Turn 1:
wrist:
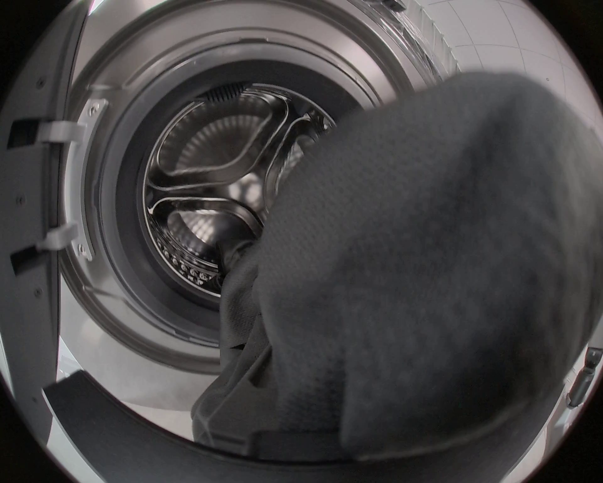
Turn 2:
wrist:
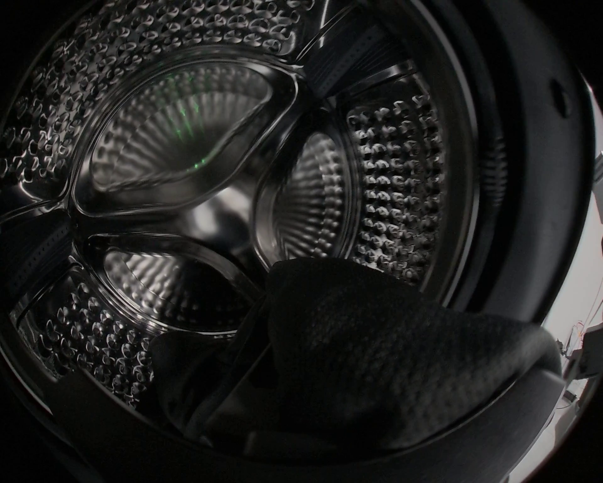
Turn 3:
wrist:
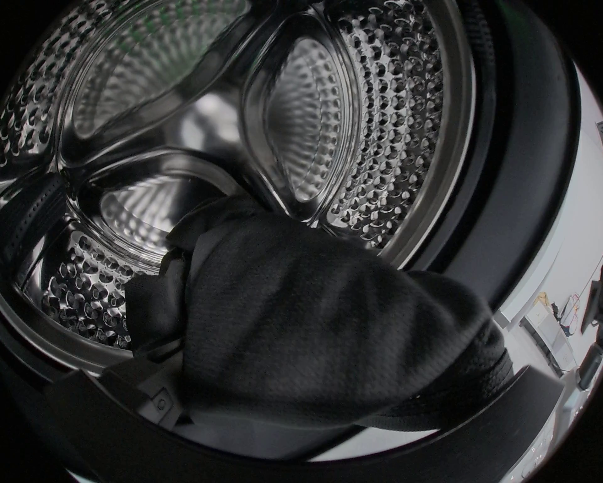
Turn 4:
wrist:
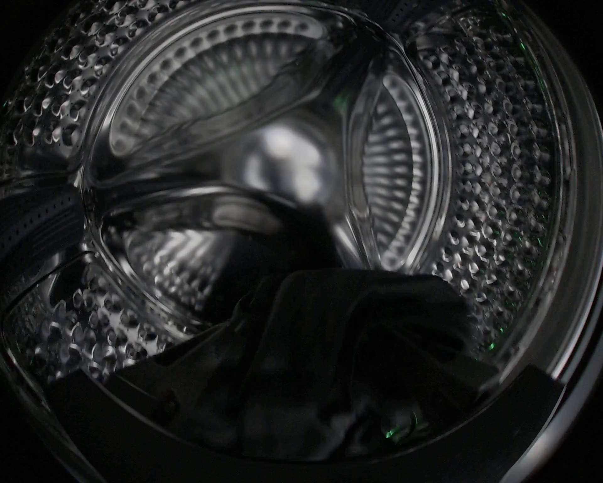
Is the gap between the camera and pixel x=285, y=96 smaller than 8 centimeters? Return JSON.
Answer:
{"value": false}
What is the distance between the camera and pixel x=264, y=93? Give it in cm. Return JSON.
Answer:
{"value_cm": 10.6}
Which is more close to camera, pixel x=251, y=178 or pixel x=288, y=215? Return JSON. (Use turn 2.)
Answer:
{"value": "pixel x=251, y=178"}
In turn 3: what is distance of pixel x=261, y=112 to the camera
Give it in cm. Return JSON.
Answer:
{"value_cm": 17.4}
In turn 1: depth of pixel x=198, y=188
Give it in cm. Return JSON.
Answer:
{"value_cm": 33.7}
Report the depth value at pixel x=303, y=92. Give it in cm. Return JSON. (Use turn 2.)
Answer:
{"value_cm": 20.3}
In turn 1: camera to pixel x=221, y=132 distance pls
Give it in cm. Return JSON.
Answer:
{"value_cm": 31.3}
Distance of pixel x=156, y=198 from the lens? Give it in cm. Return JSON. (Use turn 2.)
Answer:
{"value_cm": 16.3}
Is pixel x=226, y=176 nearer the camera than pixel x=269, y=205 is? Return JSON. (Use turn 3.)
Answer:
{"value": true}
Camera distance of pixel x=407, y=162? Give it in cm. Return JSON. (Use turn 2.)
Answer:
{"value_cm": 20.0}
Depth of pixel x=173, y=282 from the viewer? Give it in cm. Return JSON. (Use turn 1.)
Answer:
{"value_cm": 16.8}
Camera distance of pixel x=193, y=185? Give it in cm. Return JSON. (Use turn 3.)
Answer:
{"value_cm": 20.0}
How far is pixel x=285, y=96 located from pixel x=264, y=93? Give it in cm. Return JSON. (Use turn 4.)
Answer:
{"value_cm": 2.0}
